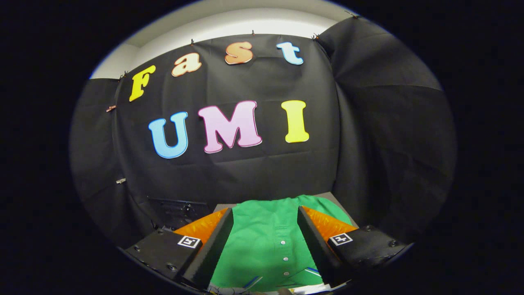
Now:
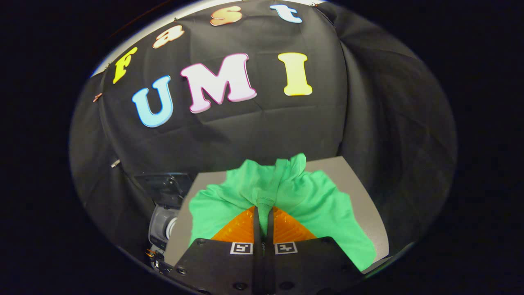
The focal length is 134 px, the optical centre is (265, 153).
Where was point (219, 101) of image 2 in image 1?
[230, 145]
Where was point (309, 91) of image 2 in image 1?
[306, 138]
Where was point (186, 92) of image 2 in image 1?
[201, 132]
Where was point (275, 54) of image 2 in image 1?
[279, 102]
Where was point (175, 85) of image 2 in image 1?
[191, 122]
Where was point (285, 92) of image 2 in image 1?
[286, 140]
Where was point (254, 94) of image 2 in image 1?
[260, 141]
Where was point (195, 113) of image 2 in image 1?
[208, 153]
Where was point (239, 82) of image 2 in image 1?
[248, 130]
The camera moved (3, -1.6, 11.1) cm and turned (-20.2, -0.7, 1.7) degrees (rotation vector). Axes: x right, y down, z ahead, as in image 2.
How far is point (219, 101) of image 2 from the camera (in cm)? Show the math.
Match in image 1: (230, 145)
Lens distortion: too large to triangulate
Estimated depth ≈ 61.9 cm
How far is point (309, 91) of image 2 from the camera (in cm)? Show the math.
Match in image 1: (306, 138)
Lens distortion: too large to triangulate
Estimated depth ≈ 63.2 cm
